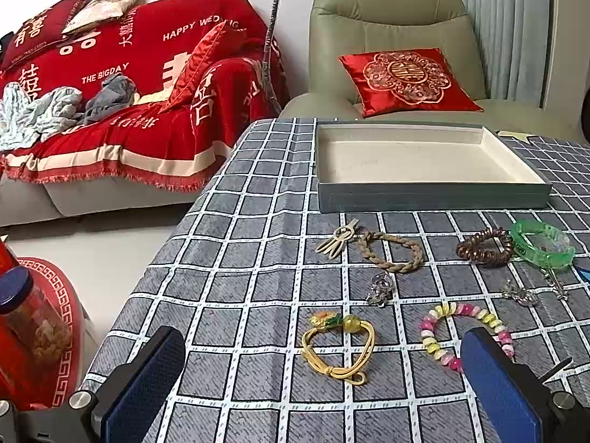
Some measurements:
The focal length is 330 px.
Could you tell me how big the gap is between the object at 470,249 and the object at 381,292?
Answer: 0.070 m.
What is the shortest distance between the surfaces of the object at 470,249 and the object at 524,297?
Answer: 0.022 m.
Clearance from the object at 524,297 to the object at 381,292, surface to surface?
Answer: 0.097 m.
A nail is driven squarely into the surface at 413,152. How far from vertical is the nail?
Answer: 0°.
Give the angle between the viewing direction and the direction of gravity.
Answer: 56°.
